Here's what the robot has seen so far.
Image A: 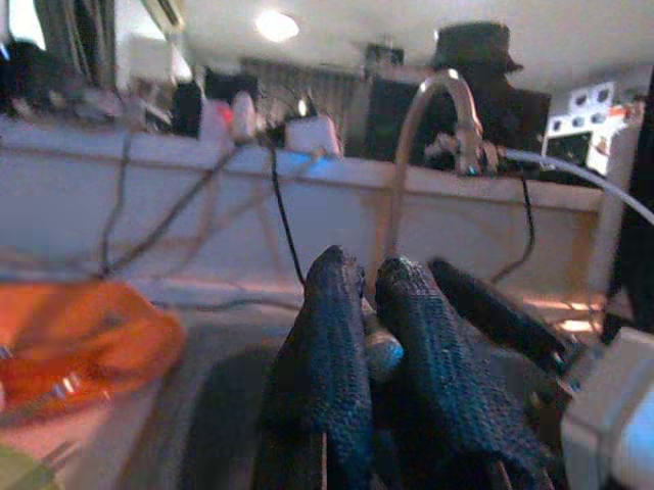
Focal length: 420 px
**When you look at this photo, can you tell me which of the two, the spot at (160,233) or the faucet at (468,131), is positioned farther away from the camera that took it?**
the spot at (160,233)

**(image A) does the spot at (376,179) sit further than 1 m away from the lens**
no

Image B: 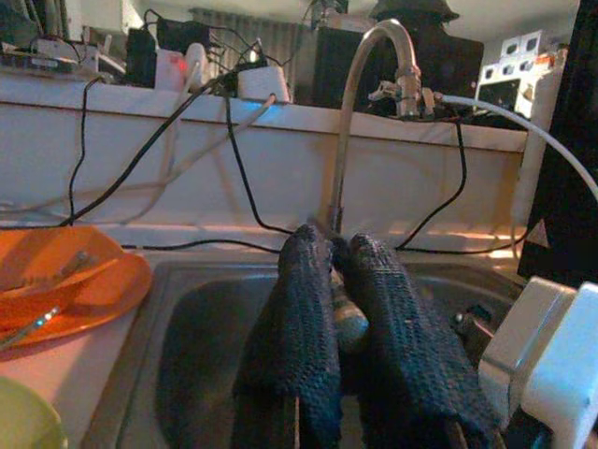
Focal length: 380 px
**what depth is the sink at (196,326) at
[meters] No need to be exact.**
0.42 m

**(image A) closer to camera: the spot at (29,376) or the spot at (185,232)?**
the spot at (29,376)

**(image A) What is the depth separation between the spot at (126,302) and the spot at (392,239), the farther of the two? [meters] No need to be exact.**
0.14 m

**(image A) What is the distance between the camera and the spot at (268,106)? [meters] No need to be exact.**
0.59 m

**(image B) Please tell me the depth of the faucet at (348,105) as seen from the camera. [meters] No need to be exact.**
0.54 m

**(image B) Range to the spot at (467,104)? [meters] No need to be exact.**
0.41 m

